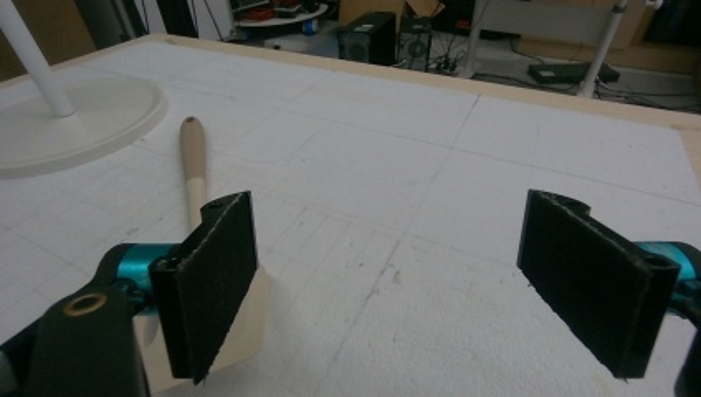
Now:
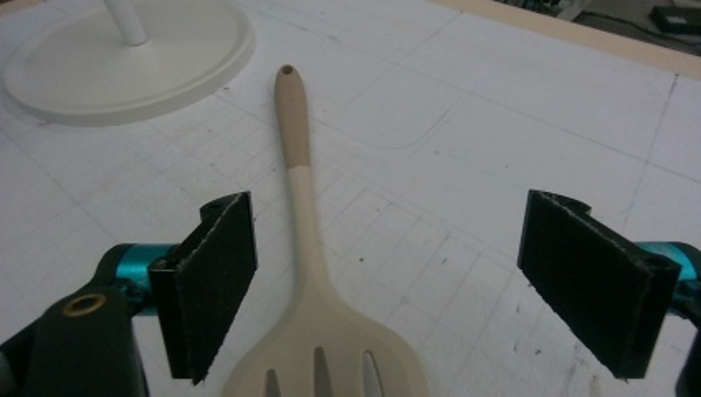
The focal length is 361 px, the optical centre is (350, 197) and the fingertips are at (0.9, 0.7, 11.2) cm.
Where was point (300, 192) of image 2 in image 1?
[193, 196]
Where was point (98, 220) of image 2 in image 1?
[28, 238]
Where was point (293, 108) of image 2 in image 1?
[192, 142]
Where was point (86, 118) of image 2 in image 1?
[18, 170]
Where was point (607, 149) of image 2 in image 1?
[426, 144]
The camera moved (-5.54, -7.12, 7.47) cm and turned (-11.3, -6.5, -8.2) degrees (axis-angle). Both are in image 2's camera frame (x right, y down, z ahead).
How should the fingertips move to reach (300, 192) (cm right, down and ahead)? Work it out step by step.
In image 1: (193, 196)
Lens distortion: small
Corrected for the turn = (193, 196) rotated by (11.3, 6.5, 8.2) degrees = (243, 106)
Parallax in y = 106 - 192 = -86 px
Pixels from centre = 106 - 197 = -91 px
Depth = (focal length * move down - pixels from centre * move ahead) / parallax = (361 * (-7.12) - (-91) * 7.47) / (-86) = (-2570.32 - (-679.77)) / (-86) = -1890.55 / (-86) = 22.0 cm
Right of the camera = (x - centre x) * depth / focal length = (300 - 350) * 22.0 / 361 = -3.0 cm
Down from the camera = (y - centre y) * depth / focal length = (192 - 197) * 22.0 / 361 = -0.3 cm
Offset = (right, down, depth) - fingertips = (-3.0, -0.3, 22.0) - (0.9, 0.7, 11.2) = (-3.9, -1.0, 10.8) cm
Is that point where the fingertips would close? no
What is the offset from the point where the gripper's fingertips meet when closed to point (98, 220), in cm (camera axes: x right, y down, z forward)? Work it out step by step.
In image 1: (28, 238)
Lens distortion: small
Corrected for the turn = (28, 238) rotated by (11.3, 6.5, 8.2) degrees = (95, 126)
Parallax in y = 126 - 220 = -94 px
Pixels from centre = 126 - 197 = -71 px
Depth = (focal length * move down - pixels from centre * move ahead) / parallax = (361 * (-7.12) - (-71) * 7.47) / (-94) = (-2570.32 - (-530.37)) / (-94) = -2039.95 / (-94) = 21.7 cm
Right of the camera: about -15.3 cm
Down from the camera: about 1.4 cm
Offset = (right, down, depth) - fingertips = (-15.3, 1.4, 21.7) - (0.9, 0.7, 11.2) = (-16.2, 0.7, 10.5) cm
Is that point where the fingertips would close? no
